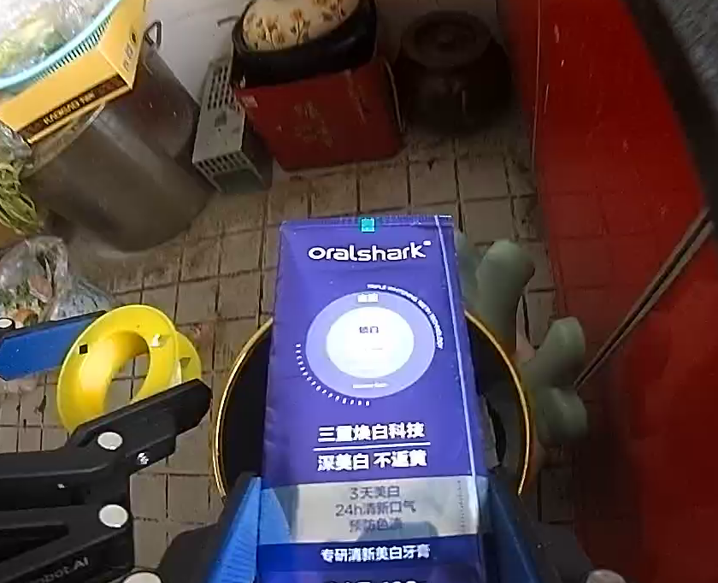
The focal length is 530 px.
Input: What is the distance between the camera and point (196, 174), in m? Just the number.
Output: 1.054
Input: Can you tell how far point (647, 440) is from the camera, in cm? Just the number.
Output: 30.7
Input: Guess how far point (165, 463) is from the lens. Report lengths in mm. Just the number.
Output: 929
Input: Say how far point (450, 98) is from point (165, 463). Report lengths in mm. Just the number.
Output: 865
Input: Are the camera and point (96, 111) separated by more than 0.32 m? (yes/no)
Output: yes
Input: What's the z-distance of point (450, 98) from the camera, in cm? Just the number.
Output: 89.3
